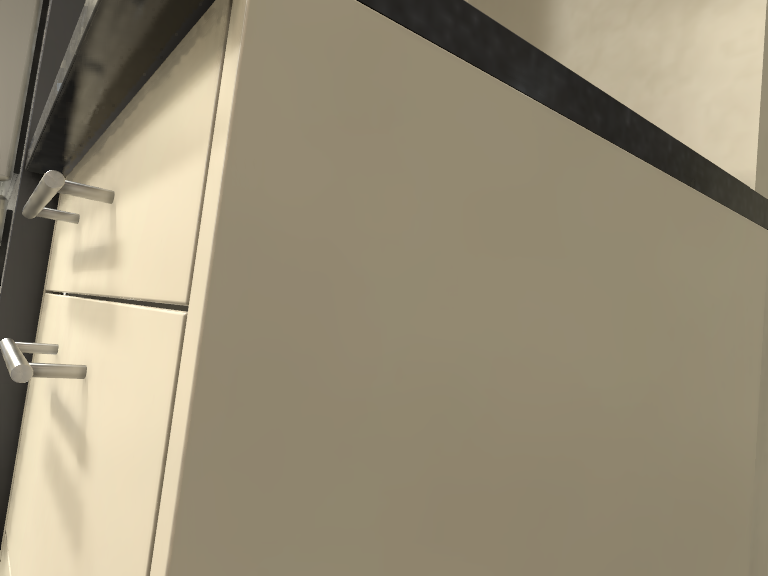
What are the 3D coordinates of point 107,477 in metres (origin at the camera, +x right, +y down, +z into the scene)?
(-0.144, 0.099, 0.281)

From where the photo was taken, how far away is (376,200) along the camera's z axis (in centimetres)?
24.9

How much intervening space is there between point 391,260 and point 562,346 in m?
0.144

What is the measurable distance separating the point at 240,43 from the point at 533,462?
0.882 feet

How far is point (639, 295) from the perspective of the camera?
0.392 metres

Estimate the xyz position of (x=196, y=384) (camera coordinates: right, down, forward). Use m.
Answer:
(-0.069, 0.036, 0.199)

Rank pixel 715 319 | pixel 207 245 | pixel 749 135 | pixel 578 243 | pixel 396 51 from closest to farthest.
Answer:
1. pixel 207 245
2. pixel 396 51
3. pixel 578 243
4. pixel 715 319
5. pixel 749 135

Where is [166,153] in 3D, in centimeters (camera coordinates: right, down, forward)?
(-11.2, -6.9, 27.8)

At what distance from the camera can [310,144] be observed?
22.8 centimetres

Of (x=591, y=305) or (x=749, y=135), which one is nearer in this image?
(x=591, y=305)

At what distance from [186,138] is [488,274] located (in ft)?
0.549

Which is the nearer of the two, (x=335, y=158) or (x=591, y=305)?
(x=335, y=158)

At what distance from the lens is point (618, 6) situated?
72.5cm

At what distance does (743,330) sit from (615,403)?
227 millimetres

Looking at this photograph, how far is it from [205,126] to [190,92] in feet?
0.130

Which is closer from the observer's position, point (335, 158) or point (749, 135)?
point (335, 158)

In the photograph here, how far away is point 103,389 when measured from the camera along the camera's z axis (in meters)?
0.319

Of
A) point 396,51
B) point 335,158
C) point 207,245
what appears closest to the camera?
point 207,245

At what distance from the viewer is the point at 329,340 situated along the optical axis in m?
0.234

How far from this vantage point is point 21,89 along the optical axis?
0.669 meters

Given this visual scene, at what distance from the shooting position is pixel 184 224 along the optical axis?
0.235 m

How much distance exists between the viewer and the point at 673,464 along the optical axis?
426 mm

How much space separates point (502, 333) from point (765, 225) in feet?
1.330
